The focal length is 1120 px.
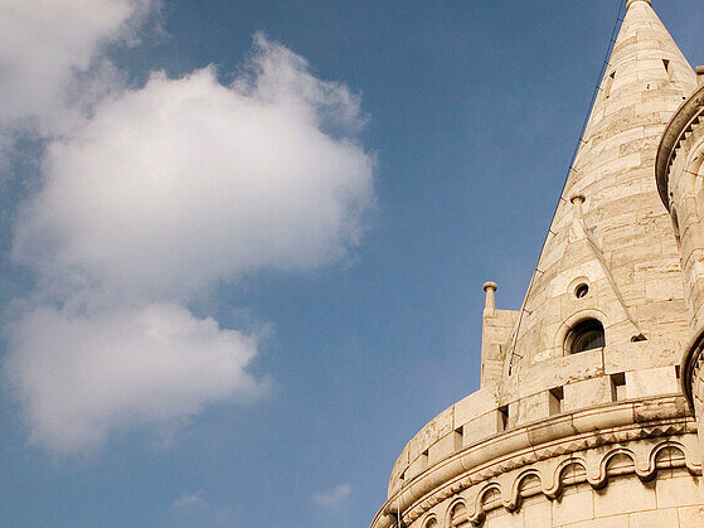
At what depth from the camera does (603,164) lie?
2155 cm

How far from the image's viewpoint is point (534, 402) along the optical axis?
1655 centimetres

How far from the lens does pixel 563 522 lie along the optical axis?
15488 mm

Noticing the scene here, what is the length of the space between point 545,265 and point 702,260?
687 centimetres

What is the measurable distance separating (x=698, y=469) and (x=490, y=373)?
20.0 ft

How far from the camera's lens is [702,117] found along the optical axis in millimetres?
14429

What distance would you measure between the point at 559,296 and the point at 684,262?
4997mm

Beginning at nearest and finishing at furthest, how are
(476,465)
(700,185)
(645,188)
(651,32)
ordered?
(700,185), (476,465), (645,188), (651,32)

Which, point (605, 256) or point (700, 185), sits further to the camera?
point (605, 256)

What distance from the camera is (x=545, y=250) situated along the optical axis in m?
21.0

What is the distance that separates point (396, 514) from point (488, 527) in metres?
2.55

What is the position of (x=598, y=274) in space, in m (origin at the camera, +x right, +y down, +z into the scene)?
(4.23, 0.17, 18.84)

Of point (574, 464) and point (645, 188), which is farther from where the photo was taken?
point (645, 188)

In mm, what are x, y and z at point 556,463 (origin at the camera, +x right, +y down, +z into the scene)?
(2933, 2863, 15853)

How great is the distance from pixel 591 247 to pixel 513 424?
168 inches

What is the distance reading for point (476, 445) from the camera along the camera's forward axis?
55.2ft

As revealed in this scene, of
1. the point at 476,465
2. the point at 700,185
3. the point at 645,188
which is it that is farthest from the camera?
the point at 645,188

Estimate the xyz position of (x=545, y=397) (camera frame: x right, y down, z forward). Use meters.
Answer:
(2.89, 1.99, 16.45)

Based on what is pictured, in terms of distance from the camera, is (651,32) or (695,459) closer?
(695,459)

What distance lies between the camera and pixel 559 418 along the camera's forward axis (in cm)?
1593

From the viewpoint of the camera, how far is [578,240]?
19764mm

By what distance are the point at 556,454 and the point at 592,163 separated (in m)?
7.90

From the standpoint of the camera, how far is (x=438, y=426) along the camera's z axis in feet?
59.6
